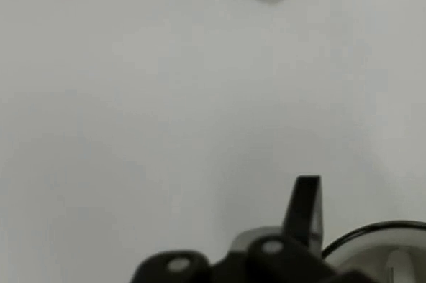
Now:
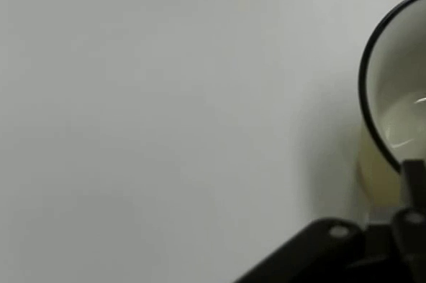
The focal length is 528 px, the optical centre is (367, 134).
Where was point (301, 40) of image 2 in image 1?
[223, 189]
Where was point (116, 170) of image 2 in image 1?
out of view
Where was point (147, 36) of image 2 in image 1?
[61, 200]
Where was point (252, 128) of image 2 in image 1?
out of view
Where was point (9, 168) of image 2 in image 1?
out of view
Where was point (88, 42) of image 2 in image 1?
[0, 212]
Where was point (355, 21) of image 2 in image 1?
[278, 162]
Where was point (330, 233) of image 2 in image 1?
on the gripper
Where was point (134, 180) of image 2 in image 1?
out of view
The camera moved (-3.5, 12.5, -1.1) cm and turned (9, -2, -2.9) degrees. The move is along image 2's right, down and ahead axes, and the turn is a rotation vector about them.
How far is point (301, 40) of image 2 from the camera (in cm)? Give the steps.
In image 1: (223, 189)
Lens distortion: small
Without the rotation = (223, 189) rotated by (-9, 2, 2.9) degrees = (234, 267)
Disparity in y = 267 - 40 = 227 px
Pixels from centre = 267 - 134 = 133 px
Depth = (focal length * move down - pixels from centre * move ahead) / disparity = (528 * 12.5 - 133 * (-1.1)) / 227 = (6600 - (-146.3)) / 227 = 6746.3 / 227 = 29.7 cm
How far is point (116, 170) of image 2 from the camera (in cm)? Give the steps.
In image 1: out of view, so can't triangulate
Depth ~ 26.1 cm
